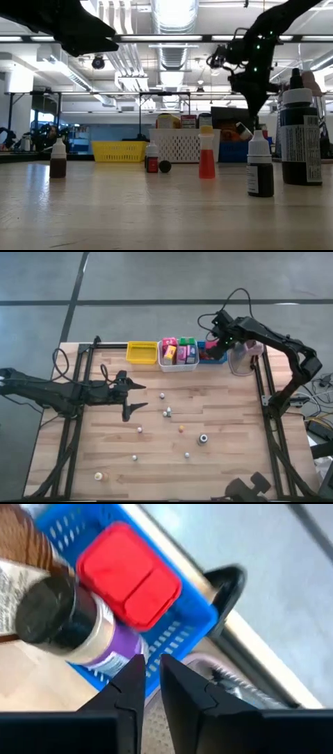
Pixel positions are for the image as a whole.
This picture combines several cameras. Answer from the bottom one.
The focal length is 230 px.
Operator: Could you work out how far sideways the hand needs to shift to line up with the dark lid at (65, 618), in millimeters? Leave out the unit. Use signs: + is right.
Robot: -47
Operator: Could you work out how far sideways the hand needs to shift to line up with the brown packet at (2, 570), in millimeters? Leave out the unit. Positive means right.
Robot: -74
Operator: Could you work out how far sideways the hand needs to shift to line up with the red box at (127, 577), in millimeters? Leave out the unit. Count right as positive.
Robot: -16
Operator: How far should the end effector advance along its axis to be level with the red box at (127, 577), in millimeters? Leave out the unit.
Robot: 54
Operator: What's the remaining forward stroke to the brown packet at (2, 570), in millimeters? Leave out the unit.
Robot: 14
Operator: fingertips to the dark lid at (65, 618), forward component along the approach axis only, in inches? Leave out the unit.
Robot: 0.5
